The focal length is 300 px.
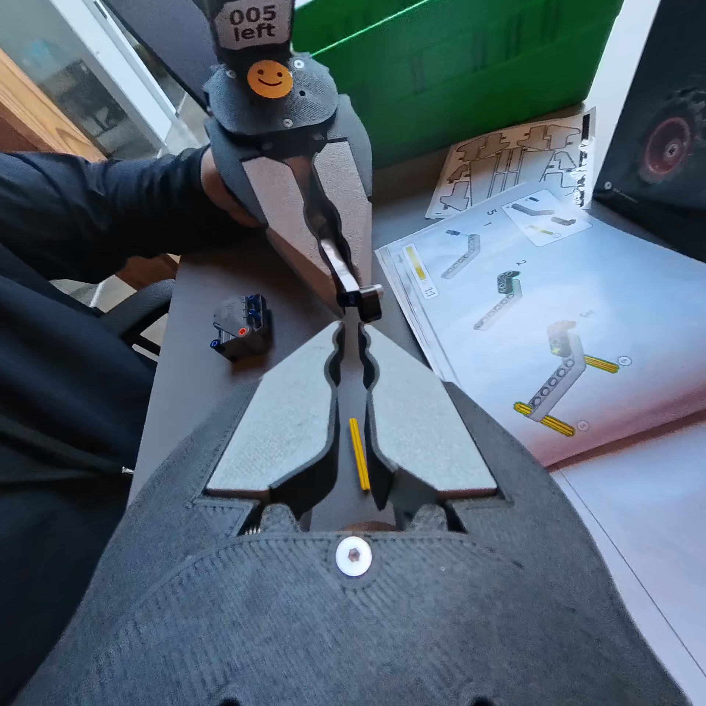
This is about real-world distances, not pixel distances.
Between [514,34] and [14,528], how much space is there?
0.483 metres

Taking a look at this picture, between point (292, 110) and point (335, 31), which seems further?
point (335, 31)

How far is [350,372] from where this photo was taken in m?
0.195

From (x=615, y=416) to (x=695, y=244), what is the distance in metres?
0.114

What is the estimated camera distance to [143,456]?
8.57 inches

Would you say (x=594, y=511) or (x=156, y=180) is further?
(x=156, y=180)

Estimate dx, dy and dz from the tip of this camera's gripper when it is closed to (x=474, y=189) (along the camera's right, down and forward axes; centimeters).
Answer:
(10.1, -12.1, 9.1)

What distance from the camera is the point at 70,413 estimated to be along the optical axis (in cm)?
24.5

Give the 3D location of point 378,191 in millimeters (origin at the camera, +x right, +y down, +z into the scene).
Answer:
(25, -157, 289)

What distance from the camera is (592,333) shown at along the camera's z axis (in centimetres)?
13.6

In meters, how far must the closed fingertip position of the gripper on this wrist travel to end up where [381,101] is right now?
0.227

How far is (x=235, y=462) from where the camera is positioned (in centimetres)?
7.0

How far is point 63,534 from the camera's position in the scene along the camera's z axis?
0.214 meters

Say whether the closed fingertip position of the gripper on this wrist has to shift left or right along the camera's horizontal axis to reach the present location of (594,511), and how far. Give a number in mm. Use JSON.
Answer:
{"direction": "right", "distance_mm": 98}

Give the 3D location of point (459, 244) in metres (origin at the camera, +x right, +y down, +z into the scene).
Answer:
(0.078, -0.080, 0.219)

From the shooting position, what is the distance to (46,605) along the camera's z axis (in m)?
0.198

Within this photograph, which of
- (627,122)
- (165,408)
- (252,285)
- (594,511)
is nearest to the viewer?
(594,511)

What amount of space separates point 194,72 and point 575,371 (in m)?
1.360

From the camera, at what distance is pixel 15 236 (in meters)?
0.281

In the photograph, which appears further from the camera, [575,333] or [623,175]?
[623,175]

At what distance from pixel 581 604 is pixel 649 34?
0.742 ft

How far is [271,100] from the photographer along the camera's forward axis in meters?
0.171

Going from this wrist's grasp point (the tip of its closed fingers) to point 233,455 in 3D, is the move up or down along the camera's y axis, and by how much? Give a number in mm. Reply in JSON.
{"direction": "down", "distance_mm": 39}

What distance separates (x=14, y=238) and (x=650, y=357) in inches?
19.06

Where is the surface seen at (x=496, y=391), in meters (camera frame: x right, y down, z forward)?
(0.067, 0.018, 0.139)

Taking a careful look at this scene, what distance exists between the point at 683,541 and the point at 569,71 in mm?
321

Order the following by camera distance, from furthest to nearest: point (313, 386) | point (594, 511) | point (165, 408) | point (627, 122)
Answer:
point (165, 408)
point (627, 122)
point (594, 511)
point (313, 386)
